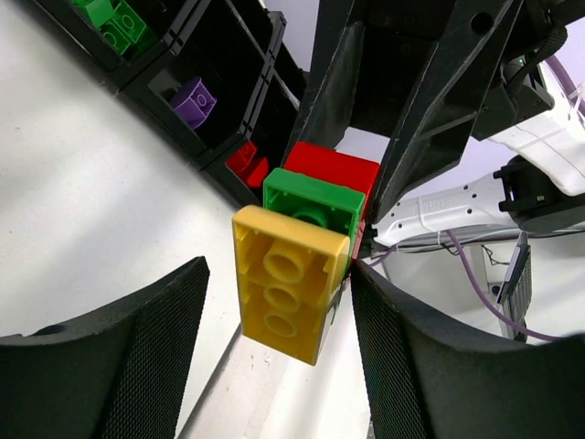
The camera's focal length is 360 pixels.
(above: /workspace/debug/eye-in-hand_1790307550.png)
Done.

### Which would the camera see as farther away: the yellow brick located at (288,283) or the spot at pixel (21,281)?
the spot at pixel (21,281)

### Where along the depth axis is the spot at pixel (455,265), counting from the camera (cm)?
roughly 106cm

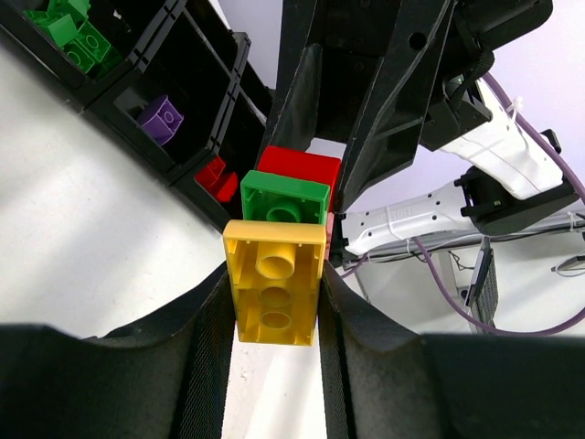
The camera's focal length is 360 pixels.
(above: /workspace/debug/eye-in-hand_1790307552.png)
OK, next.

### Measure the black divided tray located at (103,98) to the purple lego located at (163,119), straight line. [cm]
roughly 8cm

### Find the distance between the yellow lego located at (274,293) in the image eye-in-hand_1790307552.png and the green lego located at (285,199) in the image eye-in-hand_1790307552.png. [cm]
roughly 3cm

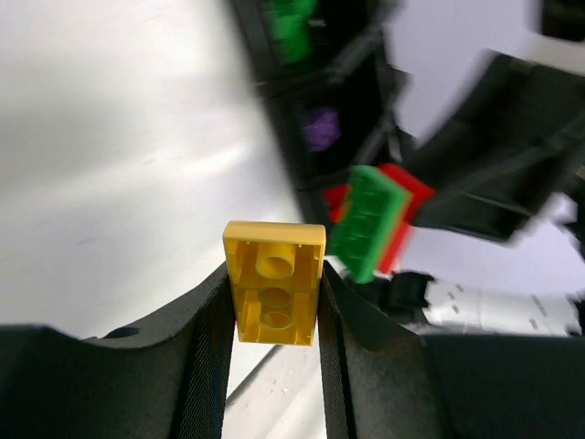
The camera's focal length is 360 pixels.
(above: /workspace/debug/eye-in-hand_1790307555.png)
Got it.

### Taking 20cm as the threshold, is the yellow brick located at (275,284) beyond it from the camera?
no

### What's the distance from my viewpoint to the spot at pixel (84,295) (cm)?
roughly 25cm

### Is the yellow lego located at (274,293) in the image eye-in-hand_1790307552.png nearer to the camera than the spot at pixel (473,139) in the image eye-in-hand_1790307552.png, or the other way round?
the yellow lego located at (274,293) in the image eye-in-hand_1790307552.png

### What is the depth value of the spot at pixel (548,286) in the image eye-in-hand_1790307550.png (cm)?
roughly 100cm

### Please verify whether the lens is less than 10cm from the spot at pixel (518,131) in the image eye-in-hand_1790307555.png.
no

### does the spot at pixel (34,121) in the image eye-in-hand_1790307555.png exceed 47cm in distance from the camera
no

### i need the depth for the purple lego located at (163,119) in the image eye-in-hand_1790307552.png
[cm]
roughly 42cm

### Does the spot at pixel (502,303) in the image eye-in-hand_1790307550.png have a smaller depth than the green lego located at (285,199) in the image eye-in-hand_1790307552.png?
no

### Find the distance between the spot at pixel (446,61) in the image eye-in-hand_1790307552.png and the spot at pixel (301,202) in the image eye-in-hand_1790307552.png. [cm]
roughly 20cm

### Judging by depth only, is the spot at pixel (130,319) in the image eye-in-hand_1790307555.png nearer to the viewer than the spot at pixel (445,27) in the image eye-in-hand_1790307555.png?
yes

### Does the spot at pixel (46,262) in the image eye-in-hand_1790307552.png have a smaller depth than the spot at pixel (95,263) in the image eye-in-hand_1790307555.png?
no

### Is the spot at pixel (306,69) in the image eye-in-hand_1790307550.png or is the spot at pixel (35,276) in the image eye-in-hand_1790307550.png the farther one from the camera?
the spot at pixel (306,69) in the image eye-in-hand_1790307550.png

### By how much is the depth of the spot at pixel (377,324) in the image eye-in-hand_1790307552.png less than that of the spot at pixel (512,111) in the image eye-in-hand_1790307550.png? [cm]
18cm

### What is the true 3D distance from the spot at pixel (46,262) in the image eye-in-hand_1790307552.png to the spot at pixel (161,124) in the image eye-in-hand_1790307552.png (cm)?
roughly 19cm

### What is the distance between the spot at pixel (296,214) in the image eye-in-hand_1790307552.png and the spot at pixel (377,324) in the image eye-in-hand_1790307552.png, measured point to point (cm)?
roughly 6cm

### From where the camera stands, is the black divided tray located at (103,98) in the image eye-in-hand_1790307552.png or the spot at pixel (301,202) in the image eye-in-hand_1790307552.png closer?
the spot at pixel (301,202) in the image eye-in-hand_1790307552.png

